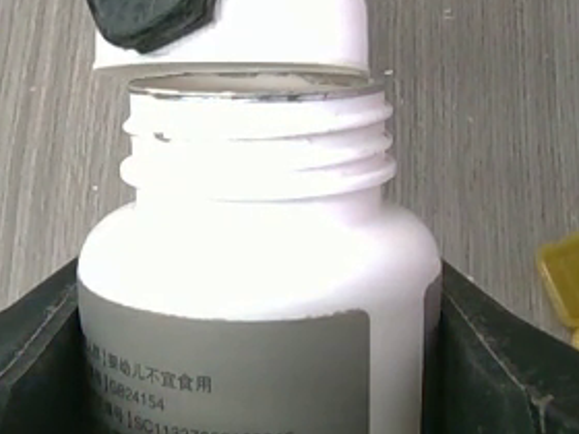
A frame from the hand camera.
**How far off is the spot at pixel (489,176) from whoever took this picture? I need it in inches. Answer in JSON.**
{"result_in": 12}

**The spot at pixel (489,176) from the spot at pixel (563,370), distance? I need it in inches. Answer in JSON.**
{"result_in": 9}

**From where the camera is, is the spot at pixel (69,286) the more distant one compared to the spot at pixel (389,251)? Answer in JSON.**
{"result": true}

**Guess how far the spot at pixel (298,106) is from the lens. I need it in inches. Answer in JSON.**
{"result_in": 4}

**How far is the spot at pixel (563,370) from where the picture was taken? I need it in inches. Answer in JSON.**
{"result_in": 4}

**what depth is the spot at pixel (257,277) at
I need it in inches. Answer in JSON.**
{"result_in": 4}

